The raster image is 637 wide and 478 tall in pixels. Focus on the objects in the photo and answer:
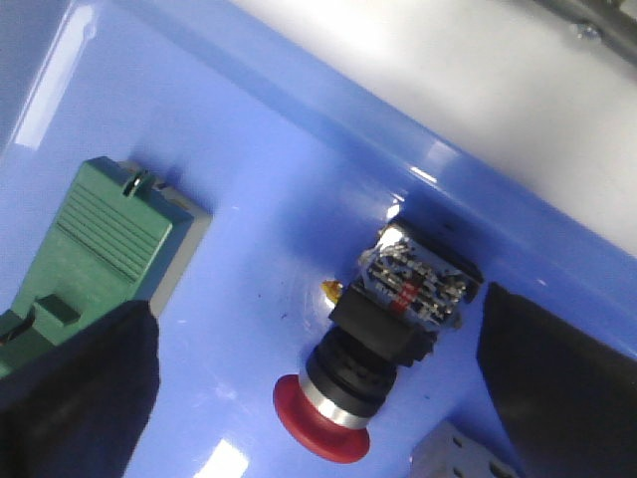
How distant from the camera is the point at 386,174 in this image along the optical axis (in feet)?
0.58

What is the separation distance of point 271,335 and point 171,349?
0.05 m

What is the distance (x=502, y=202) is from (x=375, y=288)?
4.8 cm

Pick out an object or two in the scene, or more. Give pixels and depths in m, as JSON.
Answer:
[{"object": "blue plastic tray", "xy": [298, 128], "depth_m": 0.191}, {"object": "push button", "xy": [372, 349], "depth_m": 0.158}, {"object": "green block", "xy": [100, 248], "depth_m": 0.187}]

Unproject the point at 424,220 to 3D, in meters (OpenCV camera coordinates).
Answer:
(0.038, 0.001, 0.178)

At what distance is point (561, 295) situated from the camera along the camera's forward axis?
0.551ft

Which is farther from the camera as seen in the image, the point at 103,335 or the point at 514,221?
the point at 514,221

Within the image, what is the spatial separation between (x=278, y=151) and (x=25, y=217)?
12.8cm

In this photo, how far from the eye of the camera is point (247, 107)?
0.20 m

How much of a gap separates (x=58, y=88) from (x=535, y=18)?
19.4 cm

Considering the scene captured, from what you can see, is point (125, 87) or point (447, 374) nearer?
point (447, 374)

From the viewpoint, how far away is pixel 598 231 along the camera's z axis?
16.8 centimetres

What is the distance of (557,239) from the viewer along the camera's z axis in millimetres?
150

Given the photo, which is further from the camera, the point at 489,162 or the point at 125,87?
the point at 125,87

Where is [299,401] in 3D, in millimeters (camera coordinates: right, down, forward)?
(-7, 63, 167)

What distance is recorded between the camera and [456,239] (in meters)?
0.17

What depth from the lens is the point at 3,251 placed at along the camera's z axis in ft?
0.77

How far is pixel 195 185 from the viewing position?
20.2 centimetres
